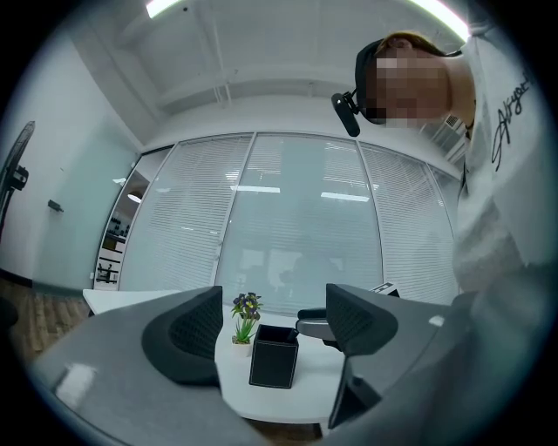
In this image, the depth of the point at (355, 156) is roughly 43.1 in.
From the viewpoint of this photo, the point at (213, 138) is 51.0 in away.
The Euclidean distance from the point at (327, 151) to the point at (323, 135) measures 9.8 in.
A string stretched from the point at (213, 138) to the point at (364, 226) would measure 70.0 in.
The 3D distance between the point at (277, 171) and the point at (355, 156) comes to 30.8 in.
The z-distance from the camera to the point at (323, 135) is 47.0 in.
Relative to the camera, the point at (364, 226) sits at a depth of 33.0 in.
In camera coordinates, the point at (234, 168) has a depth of 42.5 in.
